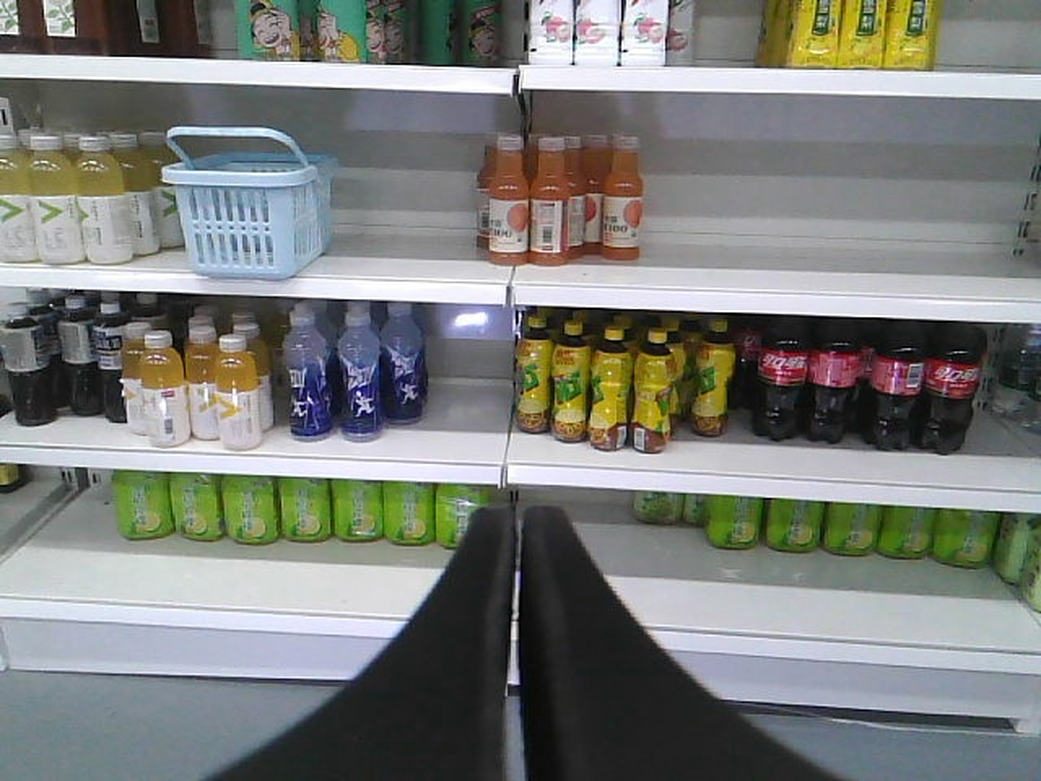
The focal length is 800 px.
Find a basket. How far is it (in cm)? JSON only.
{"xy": [254, 210], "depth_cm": 111.8}
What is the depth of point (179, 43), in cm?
134.3
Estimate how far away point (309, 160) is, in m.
1.275
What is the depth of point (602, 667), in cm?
7.5
